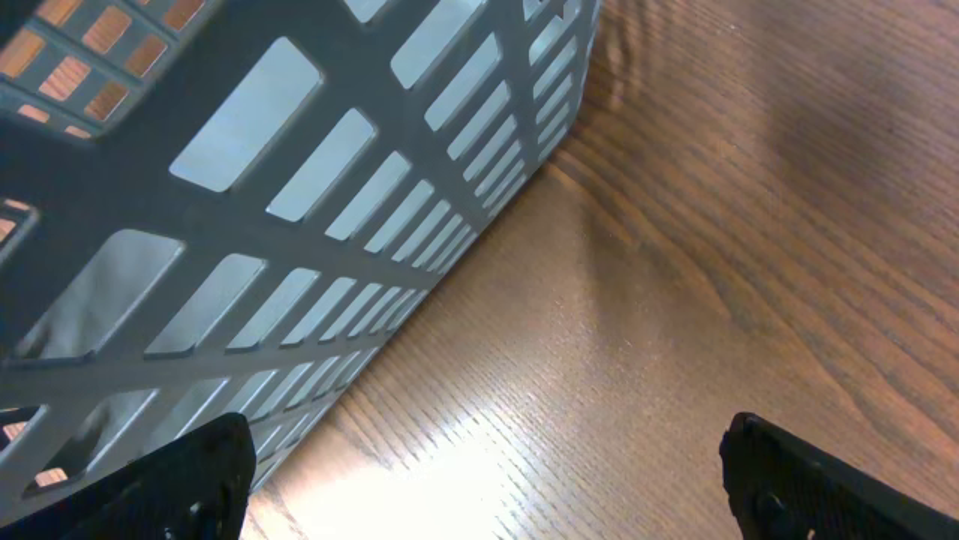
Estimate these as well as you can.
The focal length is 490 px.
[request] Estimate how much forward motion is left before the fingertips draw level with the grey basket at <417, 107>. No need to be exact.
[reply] 4 cm
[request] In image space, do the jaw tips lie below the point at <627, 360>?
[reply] yes
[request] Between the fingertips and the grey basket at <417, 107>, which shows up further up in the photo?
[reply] the grey basket at <417, 107>
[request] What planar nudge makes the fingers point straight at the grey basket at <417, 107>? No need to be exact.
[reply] left: 1 cm and up: 6 cm
